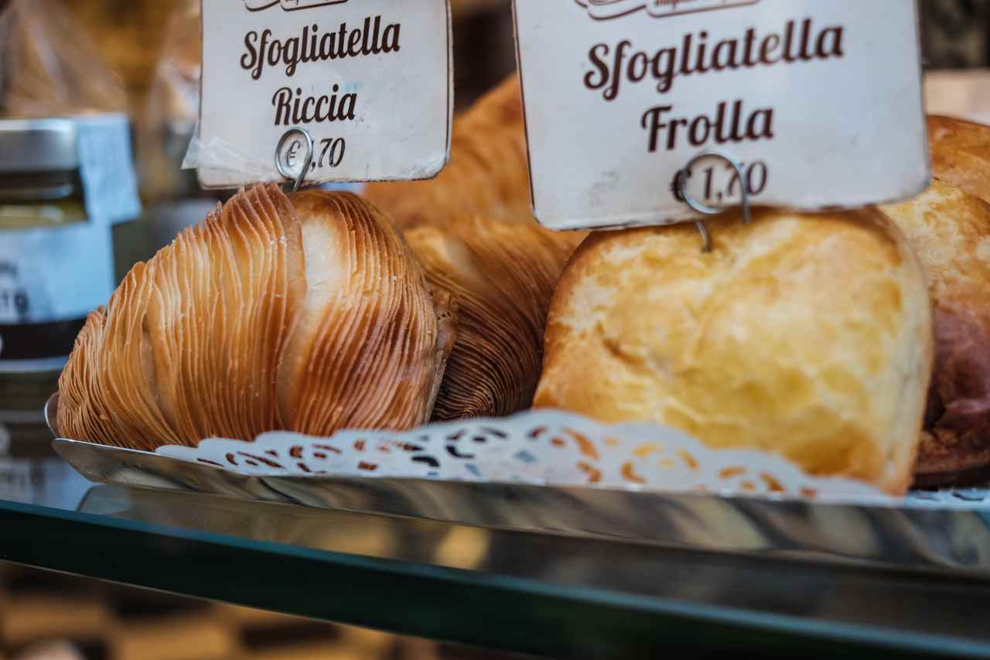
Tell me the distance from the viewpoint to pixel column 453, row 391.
0.403 m
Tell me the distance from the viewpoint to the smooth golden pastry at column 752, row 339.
0.328 m
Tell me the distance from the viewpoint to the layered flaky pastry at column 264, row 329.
0.362 m
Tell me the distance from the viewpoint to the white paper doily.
0.334 m
